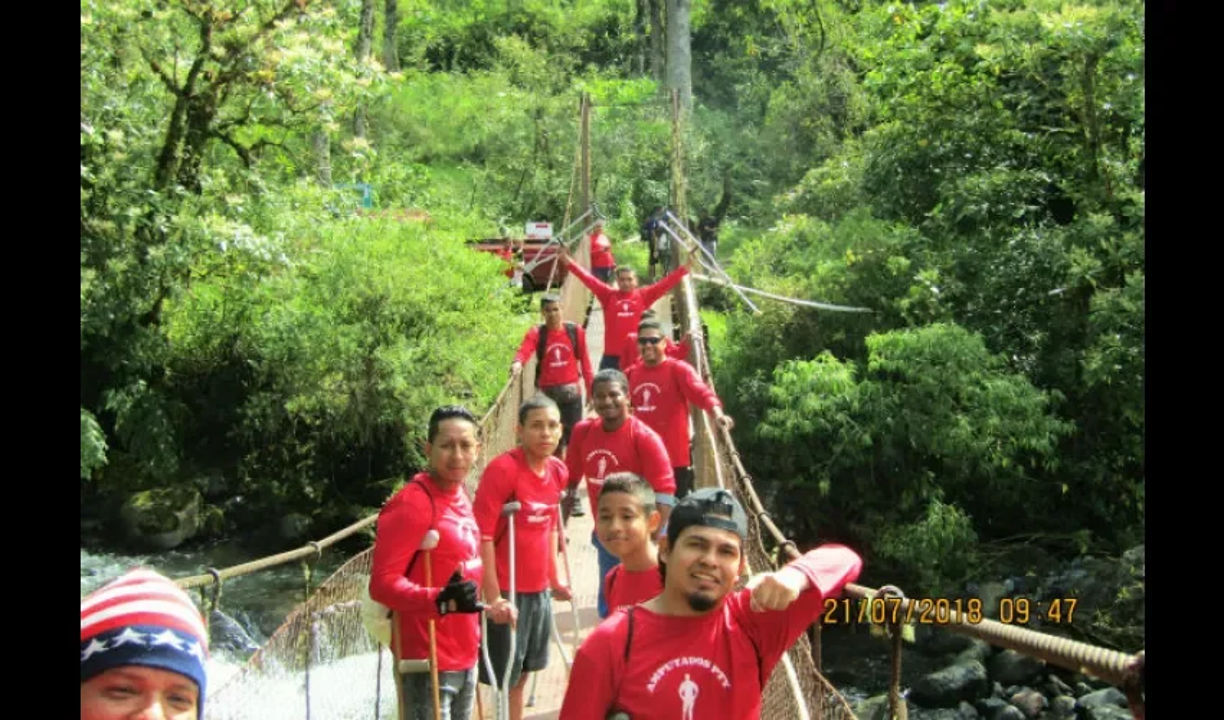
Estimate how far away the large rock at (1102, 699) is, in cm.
852.3
